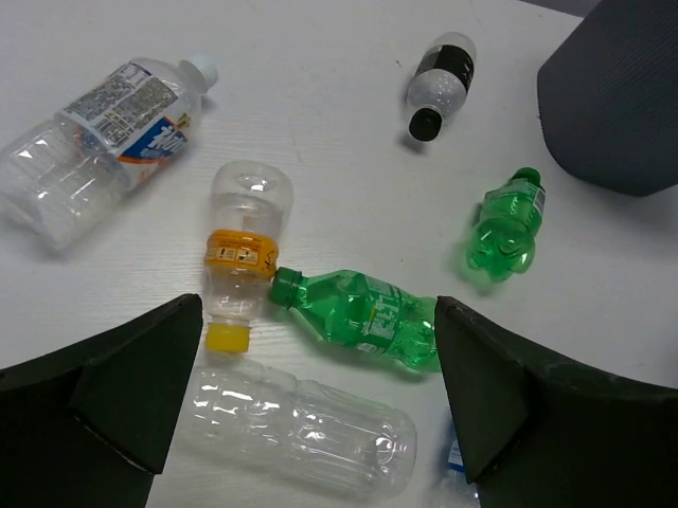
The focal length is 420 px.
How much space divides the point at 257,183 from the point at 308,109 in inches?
5.84

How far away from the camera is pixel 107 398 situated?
89mm

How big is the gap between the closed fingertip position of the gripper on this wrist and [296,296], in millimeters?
178

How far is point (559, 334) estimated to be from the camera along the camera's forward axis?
17.24 inches

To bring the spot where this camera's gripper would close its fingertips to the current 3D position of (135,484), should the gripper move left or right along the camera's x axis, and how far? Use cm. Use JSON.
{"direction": "left", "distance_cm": 4.3}

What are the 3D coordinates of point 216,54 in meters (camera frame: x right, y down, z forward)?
(-0.116, -0.207, 0.419)

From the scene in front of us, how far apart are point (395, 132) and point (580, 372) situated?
41.1 cm

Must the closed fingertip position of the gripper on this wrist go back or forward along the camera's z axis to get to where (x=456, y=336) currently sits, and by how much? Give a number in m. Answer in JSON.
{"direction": "back", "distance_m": 0.027}

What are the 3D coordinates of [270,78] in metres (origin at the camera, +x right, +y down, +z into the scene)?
(-0.062, -0.186, 0.429)

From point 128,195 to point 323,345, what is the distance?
0.680ft

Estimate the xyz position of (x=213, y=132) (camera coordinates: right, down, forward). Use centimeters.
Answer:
(-11.0, -11.8, 38.9)

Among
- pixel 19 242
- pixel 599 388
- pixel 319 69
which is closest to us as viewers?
pixel 599 388

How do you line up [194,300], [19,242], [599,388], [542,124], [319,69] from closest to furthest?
[599,388] → [194,300] → [19,242] → [319,69] → [542,124]

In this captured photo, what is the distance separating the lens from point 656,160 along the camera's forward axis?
46.6 centimetres

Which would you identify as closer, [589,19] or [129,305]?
[129,305]

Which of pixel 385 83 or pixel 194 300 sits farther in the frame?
pixel 385 83

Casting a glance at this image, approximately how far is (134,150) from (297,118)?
0.576 feet

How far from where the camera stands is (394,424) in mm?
353

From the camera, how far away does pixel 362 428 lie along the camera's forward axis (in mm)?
344

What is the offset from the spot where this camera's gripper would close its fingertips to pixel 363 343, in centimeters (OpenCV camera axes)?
(3.1, 4.9, 17.1)

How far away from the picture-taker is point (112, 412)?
0.299 ft

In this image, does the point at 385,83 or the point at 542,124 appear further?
the point at 542,124

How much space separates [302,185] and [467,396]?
31.4 cm

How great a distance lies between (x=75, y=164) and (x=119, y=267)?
0.273 ft

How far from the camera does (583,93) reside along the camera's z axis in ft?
1.560

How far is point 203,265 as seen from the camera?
34.7cm

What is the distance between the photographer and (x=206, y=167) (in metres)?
0.376
